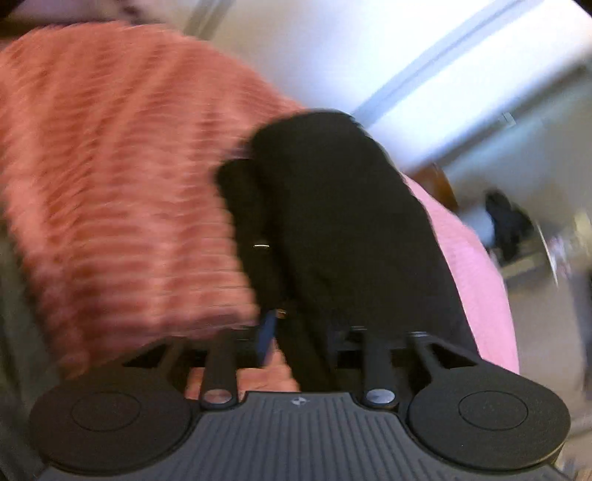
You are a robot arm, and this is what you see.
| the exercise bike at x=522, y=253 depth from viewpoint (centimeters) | Not in frame |
| pink ribbed bedspread position in the image | x=111, y=167 |
| depth to the point at x=511, y=255 (centimeters) | 167.3 |
